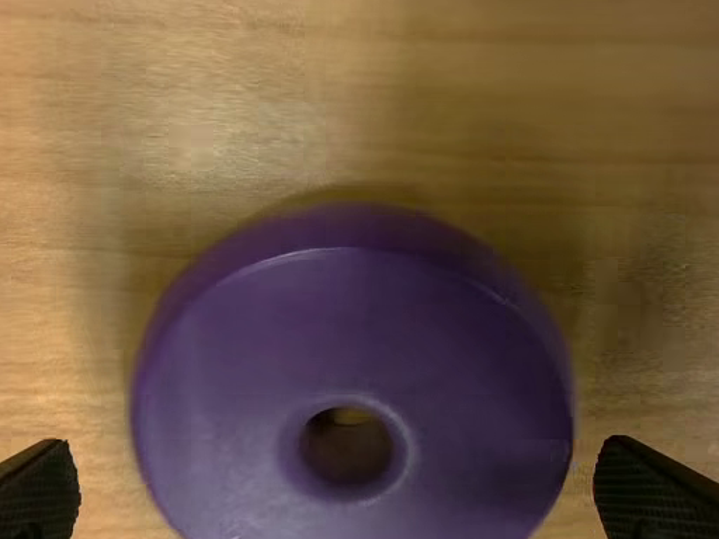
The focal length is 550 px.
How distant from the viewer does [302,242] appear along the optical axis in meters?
0.079

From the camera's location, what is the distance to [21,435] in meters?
0.112

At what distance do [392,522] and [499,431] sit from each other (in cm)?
2.5

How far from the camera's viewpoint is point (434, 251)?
0.266 feet

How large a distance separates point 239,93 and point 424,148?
0.103 ft

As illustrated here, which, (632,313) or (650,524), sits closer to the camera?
(650,524)

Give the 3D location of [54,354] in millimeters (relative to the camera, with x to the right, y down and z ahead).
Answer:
(-61, 17, 105)

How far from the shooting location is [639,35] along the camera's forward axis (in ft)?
0.281

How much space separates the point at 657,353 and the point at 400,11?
0.077m

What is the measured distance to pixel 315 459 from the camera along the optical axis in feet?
0.301

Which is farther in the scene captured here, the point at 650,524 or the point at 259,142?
the point at 259,142

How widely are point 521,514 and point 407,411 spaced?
2.9cm

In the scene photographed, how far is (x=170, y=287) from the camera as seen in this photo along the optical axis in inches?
3.75

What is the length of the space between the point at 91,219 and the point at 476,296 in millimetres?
67

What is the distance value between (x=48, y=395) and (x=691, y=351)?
0.414 ft

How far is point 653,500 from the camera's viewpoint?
0.069m

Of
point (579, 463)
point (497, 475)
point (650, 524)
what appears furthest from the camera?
point (579, 463)

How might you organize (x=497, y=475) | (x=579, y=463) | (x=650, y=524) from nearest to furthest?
(x=650, y=524)
(x=497, y=475)
(x=579, y=463)

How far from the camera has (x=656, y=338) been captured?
4.09 inches

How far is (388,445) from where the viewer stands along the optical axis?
0.094 m

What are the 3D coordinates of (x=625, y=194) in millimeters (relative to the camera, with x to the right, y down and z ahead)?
(44, -13, 94)

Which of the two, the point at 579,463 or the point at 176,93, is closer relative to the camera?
the point at 176,93

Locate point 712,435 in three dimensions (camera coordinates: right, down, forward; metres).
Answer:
(0.070, 0.033, 0.111)
